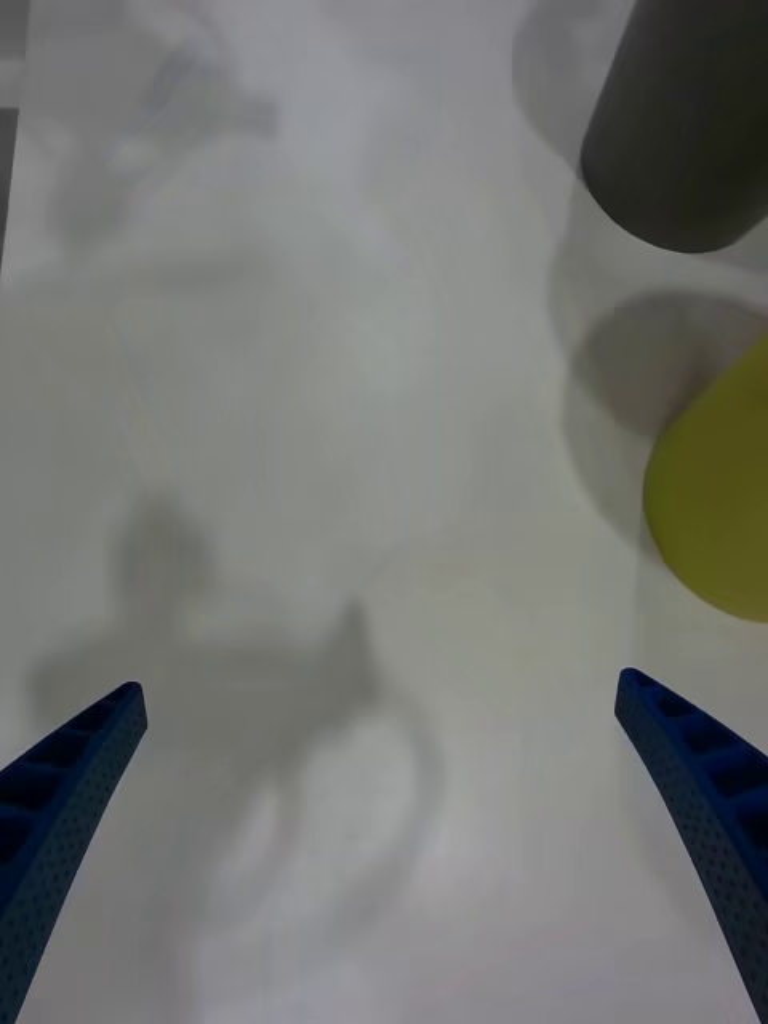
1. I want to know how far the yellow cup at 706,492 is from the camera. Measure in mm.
Approximately 351 mm.
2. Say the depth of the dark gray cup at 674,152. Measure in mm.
Somewhere near 411 mm.
